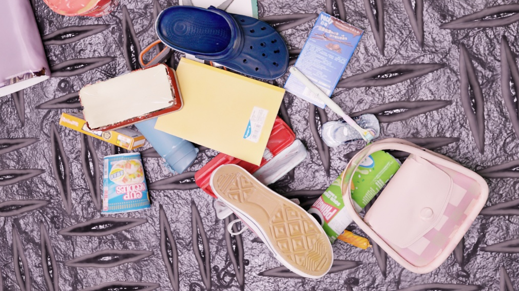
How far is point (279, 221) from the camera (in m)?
0.743
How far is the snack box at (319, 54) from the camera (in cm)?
85.8
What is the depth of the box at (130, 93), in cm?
83.4
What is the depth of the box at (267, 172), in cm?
85.2
